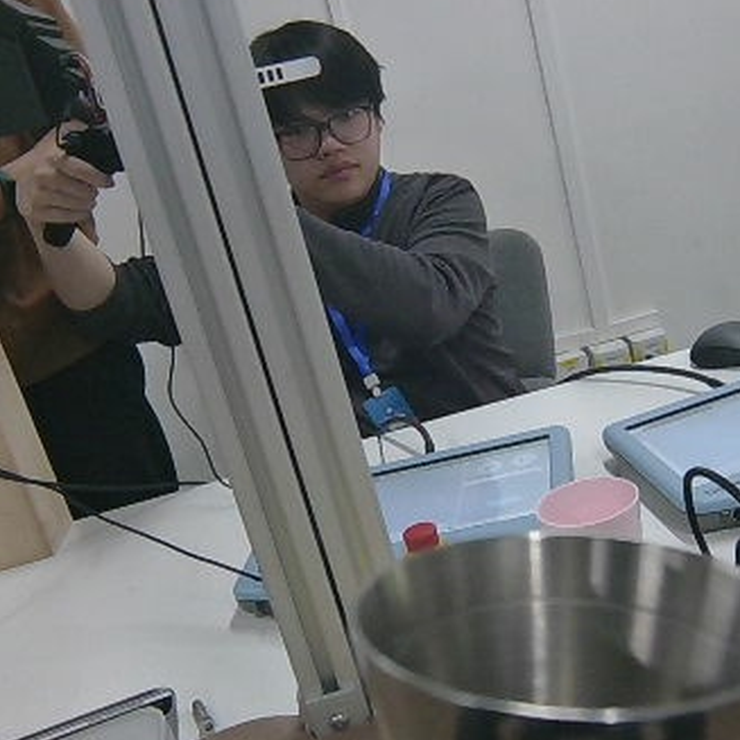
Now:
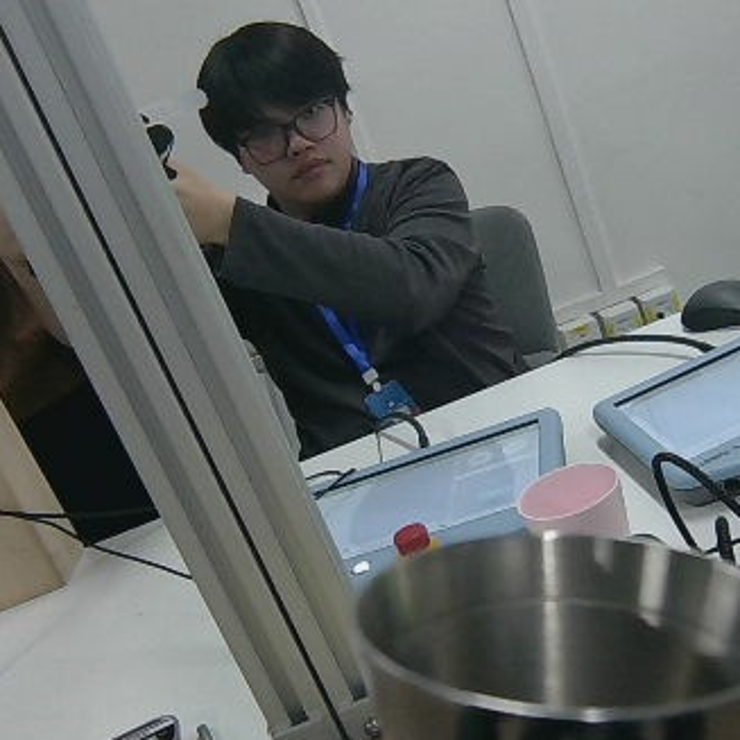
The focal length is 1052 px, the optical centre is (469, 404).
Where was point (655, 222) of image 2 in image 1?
[653, 265]
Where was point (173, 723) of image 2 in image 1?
[169, 695]
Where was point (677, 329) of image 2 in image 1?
[685, 364]
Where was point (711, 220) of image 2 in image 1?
[708, 269]
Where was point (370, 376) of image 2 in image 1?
[370, 381]
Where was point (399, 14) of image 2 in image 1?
[426, 34]
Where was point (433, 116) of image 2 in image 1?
[448, 137]
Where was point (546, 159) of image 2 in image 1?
[554, 192]
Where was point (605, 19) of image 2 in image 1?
[626, 62]
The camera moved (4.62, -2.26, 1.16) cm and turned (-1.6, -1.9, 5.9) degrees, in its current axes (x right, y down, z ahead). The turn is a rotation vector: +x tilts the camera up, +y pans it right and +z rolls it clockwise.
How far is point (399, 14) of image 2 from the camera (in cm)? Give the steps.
Match in image 1: (426, 34)
Lens distortion: small
With the camera's turn undone = (426, 34) rotated by (1.6, 1.9, -5.9) degrees = (421, 6)
Parallax in x = 421 - 399 = 22 px
Pixels from centre = 421 - 469 = -48 px
Depth = (focal length · move right - pixels from centre · move ahead) / parallax = (1052 · 4.62 - (-48) · 1.16) / 22 = (4860.24 - (-55.68)) / 22 = 4915.92 / 22 = 223.5 cm
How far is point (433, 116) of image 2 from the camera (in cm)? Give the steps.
Match in image 1: (448, 137)
Lens distortion: small
With the camera's turn undone = (448, 137) rotated by (1.6, 1.9, -5.9) degrees = (454, 108)
Parallax in x = 454 - 433 = 21 px
Pixels from centre = 454 - 469 = -15 px
Depth = (focal length · move right - pixels from centre · move ahead) / parallax = (1052 · 4.62 - (-15) · 1.16) / 21 = (4860.24 - (-17.4)) / 21 = 4877.64 / 21 = 232.3 cm
